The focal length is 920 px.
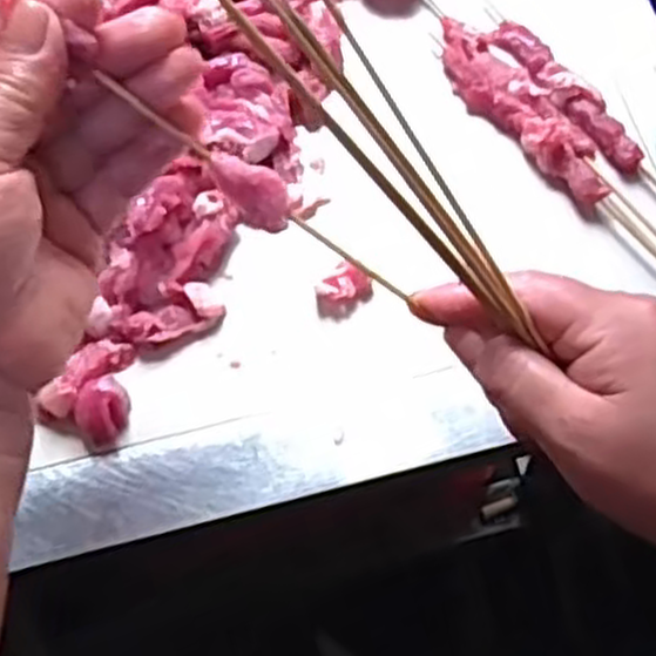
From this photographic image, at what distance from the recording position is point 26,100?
0.285m

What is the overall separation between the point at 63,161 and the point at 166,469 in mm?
136

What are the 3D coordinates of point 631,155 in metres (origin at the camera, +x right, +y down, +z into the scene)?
(0.145, -0.082, 0.420)

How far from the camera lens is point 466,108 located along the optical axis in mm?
454

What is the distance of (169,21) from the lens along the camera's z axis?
0.980 feet

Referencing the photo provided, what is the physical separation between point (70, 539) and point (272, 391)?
0.307 feet

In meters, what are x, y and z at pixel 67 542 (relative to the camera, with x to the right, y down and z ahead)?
(-0.097, 0.080, 0.378)

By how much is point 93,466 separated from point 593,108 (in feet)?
0.911

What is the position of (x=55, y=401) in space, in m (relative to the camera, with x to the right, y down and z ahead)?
(-0.106, 0.028, 0.389)

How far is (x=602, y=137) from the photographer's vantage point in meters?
0.427

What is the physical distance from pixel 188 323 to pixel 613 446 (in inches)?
7.49

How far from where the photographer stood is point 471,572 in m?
0.853

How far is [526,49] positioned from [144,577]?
591 millimetres

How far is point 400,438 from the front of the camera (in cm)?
38.5

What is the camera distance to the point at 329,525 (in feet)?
2.844

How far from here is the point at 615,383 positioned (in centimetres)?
29.8

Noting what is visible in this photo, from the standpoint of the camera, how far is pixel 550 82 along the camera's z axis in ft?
1.452

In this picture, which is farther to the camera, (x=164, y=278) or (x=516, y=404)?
(x=164, y=278)

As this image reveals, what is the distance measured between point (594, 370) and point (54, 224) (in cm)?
18.3
